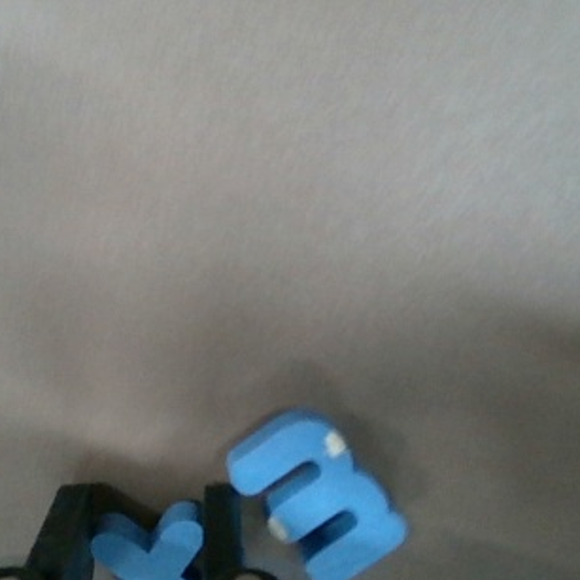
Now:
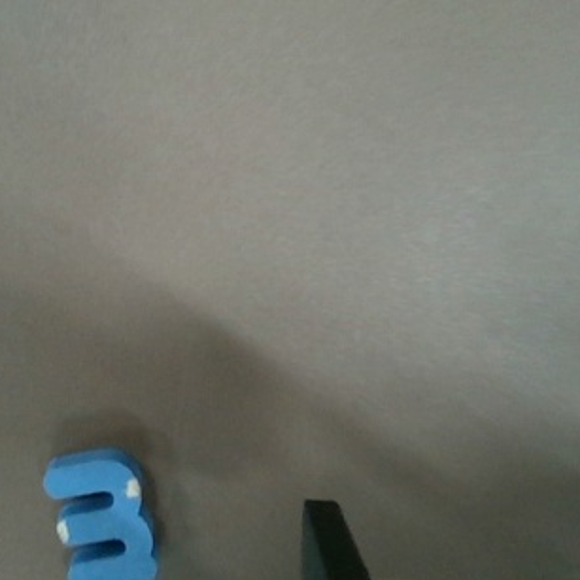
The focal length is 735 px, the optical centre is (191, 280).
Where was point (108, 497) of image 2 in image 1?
[312, 467]
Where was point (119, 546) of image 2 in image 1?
[349, 517]
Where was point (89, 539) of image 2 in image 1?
[311, 524]
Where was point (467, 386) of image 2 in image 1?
out of view
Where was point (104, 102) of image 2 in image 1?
out of view
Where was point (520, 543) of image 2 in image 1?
out of view
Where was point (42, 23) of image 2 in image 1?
out of view
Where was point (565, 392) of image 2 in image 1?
out of view
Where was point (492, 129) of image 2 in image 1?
out of view
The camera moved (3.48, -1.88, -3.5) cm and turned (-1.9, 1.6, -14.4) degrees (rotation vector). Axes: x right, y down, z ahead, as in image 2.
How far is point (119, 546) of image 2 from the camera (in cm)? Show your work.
Match in image 1: (349, 517)
Lens distortion: small
Corrected for the turn = (349, 517) rotated by (1.9, -1.6, 14.4) degrees = (267, 518)
Parallax in x = 267 - 119 = 148 px
Pixels from centre = 267 - 191 = 76 px
Depth = (focal length * move right - pixels from centre * move ahead) / parallax = (735 * 3.48 - 76 * (-3.5)) / 148 = (2557.8 - (-266)) / 148 = 2823.8 / 148 = 19.1 cm
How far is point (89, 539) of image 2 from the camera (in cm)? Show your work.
Match in image 1: (311, 524)
Lens distortion: small
Corrected for the turn = (311, 524) rotated by (1.9, -1.6, 14.4) degrees = (229, 516)
Parallax in x = 229 - 89 = 140 px
Pixels from centre = 229 - 191 = 38 px
Depth = (focal length * move right - pixels from centre * move ahead) / parallax = (735 * 3.48 - 38 * (-3.5)) / 140 = (2557.8 - (-133)) / 140 = 2690.8 / 140 = 19.2 cm
